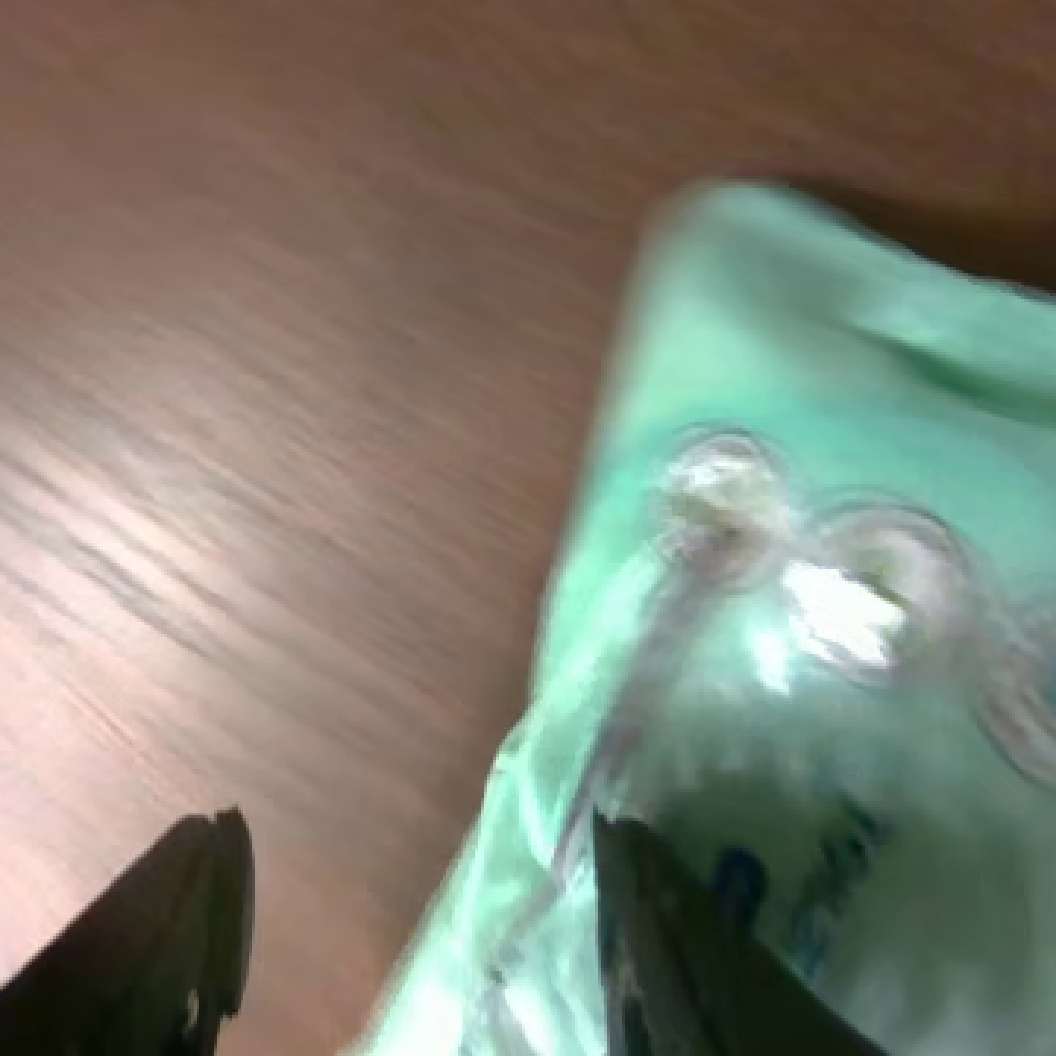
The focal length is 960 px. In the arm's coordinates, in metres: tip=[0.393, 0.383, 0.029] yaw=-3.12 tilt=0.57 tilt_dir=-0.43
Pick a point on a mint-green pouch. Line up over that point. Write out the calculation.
Mint-green pouch: pixel (946, 664)
Where the gripper would land: (501, 782)
Gap right in the picture ≈ 0.045 m
Gap up in the picture ≈ 0.022 m
Picture right, in the arm's axes = (cos(yaw), sin(yaw)) = (cos(-3.12), sin(-3.12)) = (-1.000, -0.022)
Picture up, in the arm's axes = (-sin(yaw), cos(yaw)) = (0.022, -1.000)
Move = gap right * picture right + gap up * picture up = 0.045 * (-1.000, -0.022) + 0.022 * (0.022, -1.000) = (-0.045, -0.023) m
Target = tip + move = (0.393, 0.383) + (-0.045, -0.023) = (0.348, 0.360) m
Length of the move = sqrt((-0.045)^2 + (-0.023)^2) = 0.051 m
Lined up already (within 0.02 m)? 0.051 >= 0.02, so no
